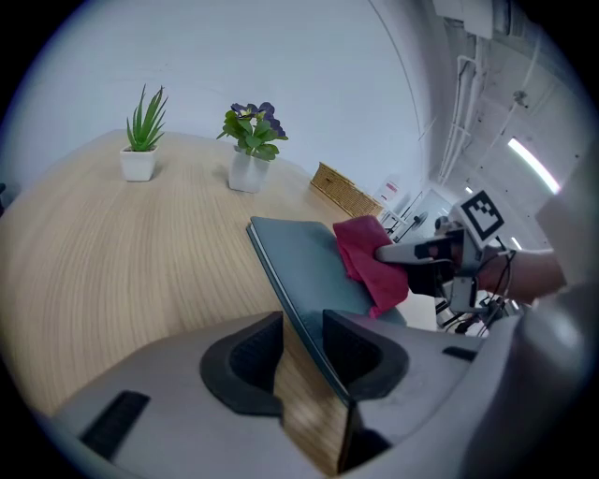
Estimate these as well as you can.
I wonder if the spot at pixel 292,136 is further away from the camera than the cloth seen at 367,257. Reply YES or NO.
YES
I wonder if the spot at pixel 408,254 is further away from the camera than the spot at pixel 399,130. Reply YES or NO.
NO
I wonder if the spot at pixel 226,306 is further away from the camera than the spot at pixel 391,302. Reply YES or NO.
NO
I wonder if the spot at pixel 350,227 is further away from the camera than the spot at pixel 280,308. Reply YES or NO.
YES
How far does the spot at pixel 399,130 sit from the cloth seen at 367,257? Reply in plain English.
A string stretched from the cloth seen at 367,257 to the spot at pixel 399,130 would measure 210.5 centimeters.
From the spot at pixel 226,306, how far is the spot at pixel 280,308? Reply in plain English.
Taking depth into account, the spot at pixel 226,306 and the spot at pixel 280,308 are 4.7 centimeters apart.
